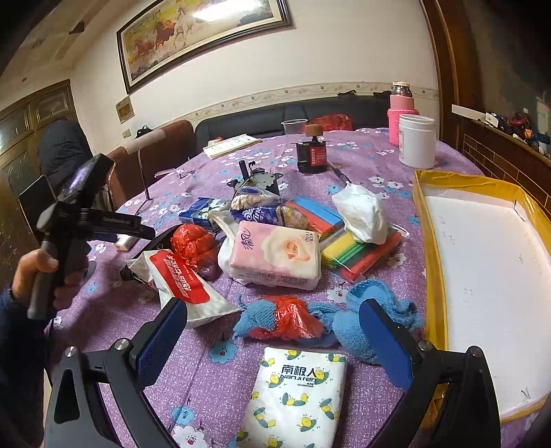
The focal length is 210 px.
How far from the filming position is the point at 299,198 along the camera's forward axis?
28.4 cm

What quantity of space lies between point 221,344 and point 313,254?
0.112m

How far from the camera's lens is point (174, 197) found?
433mm

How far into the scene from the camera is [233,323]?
17.0 centimetres

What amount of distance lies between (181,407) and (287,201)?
0.259 m

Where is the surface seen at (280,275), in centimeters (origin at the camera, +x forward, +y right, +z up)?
(17.2, 0.7, -3.0)

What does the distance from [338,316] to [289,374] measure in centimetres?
5.1

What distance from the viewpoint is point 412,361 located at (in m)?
0.056

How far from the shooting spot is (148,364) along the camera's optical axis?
62 mm

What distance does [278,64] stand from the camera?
129.6 centimetres

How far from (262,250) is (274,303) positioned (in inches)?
2.07

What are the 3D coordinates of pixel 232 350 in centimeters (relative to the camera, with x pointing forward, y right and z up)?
(14.9, -3.1, -8.9)

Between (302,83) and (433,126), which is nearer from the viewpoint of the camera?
(433,126)

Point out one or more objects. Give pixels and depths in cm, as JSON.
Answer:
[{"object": "pink rose-print tissue pack", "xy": [275, 255], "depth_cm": 17.9}, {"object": "red plastic bag", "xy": [287, 319], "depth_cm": 13.3}, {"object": "blue knitted cloth", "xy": [352, 335], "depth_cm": 11.7}, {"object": "white bee-print tissue pack", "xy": [295, 400], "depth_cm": 9.0}, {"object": "yellow-rimmed tray", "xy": [421, 221], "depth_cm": 19.6}]

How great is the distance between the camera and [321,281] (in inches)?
7.43

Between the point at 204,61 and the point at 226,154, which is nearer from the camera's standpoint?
the point at 226,154

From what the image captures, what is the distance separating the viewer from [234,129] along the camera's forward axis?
1511mm

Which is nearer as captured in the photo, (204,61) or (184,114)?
(204,61)
